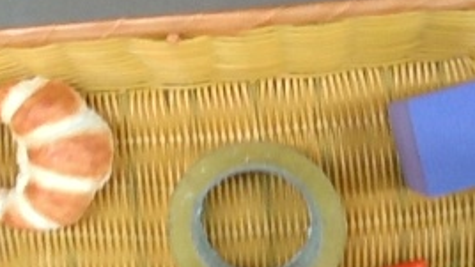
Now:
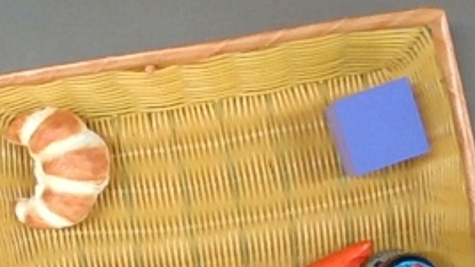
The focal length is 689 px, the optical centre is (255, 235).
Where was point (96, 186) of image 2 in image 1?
[95, 183]
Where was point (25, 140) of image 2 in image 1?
[7, 117]
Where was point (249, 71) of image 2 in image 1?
[298, 49]
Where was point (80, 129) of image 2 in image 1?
[78, 109]
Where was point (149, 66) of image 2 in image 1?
[173, 34]
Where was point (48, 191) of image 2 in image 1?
[33, 186]
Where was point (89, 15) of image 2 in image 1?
out of view
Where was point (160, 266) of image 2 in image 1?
out of view
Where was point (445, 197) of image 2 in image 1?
out of view
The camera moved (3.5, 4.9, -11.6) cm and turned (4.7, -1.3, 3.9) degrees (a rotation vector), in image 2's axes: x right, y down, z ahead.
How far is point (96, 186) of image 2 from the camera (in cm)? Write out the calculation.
Same point in image 1: (95, 183)
Lens distortion: small
With the camera's turn undone = (95, 183) rotated by (-4.7, 1.3, -3.9) degrees = (110, 250)
Shift in y = 250 − 186 = 64 px
Pixels from centre = 250 − 235 = 15 px
Depth = (focal length × move down − pixels from centre × move ahead) ÷ shift = (689 × 4.9 − 15 × (-11.6)) ÷ 64 = (3376.1 − (-174)) ÷ 64 = 3550.1 ÷ 64 = 55.5 cm
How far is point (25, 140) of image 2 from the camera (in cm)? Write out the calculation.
Same point in image 1: (7, 117)
Lens distortion: small
With the camera's turn undone = (7, 117) rotated by (-4.7, 1.3, -3.9) degrees = (21, 191)
Shift in y = 191 − 140 = 51 px
Pixels from centre = 191 − 235 = -44 px
Depth = (focal length × move down − pixels from centre × move ahead) ÷ shift = (689 × 4.9 − (-44) × (-11.6)) ÷ 51 = (3376.1 − 510.4) ÷ 51 = 2865.7 ÷ 51 = 56.2 cm
